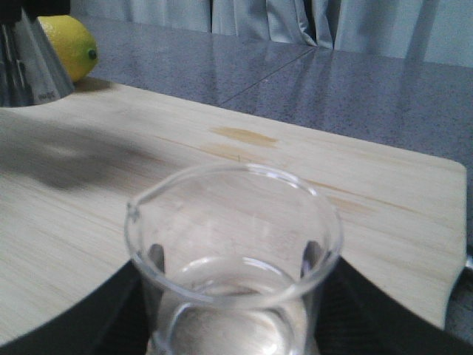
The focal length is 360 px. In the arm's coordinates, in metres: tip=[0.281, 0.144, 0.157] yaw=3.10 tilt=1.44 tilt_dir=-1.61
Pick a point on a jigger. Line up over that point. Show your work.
Jigger: pixel (26, 66)
Where the gripper would land: (241, 267)
Offset right in the image ≈ -0.097 m
Offset up in the image ≈ 0.085 m
Image right, in the arm's axes = (cos(yaw), sin(yaw)) = (cos(3.10), sin(3.10)) = (-0.999, 0.042)
Image up, in the arm's axes = (-sin(yaw), cos(yaw)) = (-0.042, -0.999)
Move = offset right * image right + offset up * image up = -0.097 * (-0.999, 0.042) + 0.085 * (-0.042, -0.999) = (0.093, -0.089) m
New position = tip + move = (0.281, 0.144) + (0.093, -0.089) = (0.374, 0.055) m
Distance to move = sqrt(0.093^2 + (-0.089)^2) = 0.129 m
Lined up already (within 0.02 m)? 0.129 >= 0.02, so no
